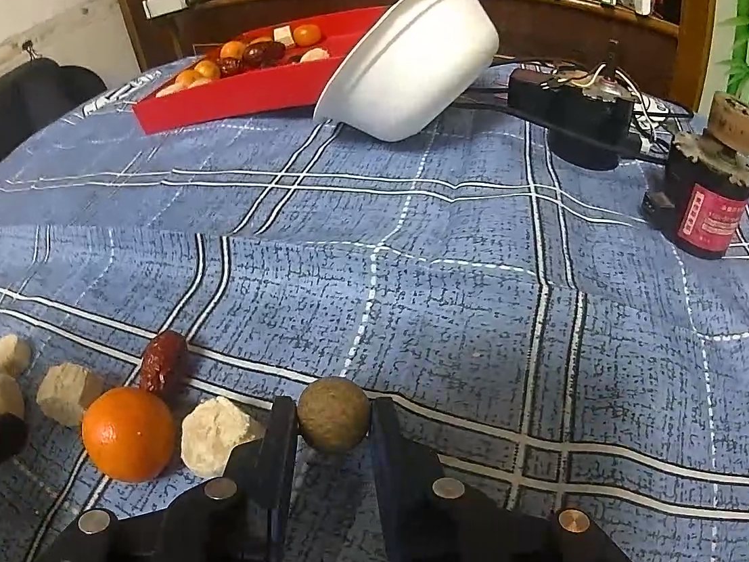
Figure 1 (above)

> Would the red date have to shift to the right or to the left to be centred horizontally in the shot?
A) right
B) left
A
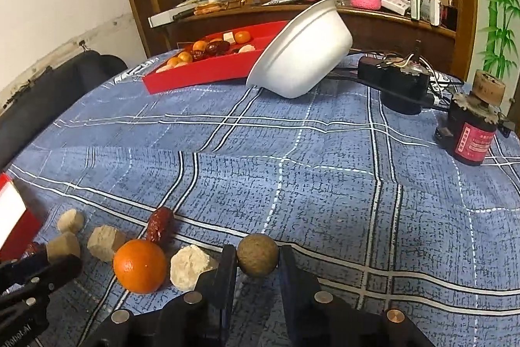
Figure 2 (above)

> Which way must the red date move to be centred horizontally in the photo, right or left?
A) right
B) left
A
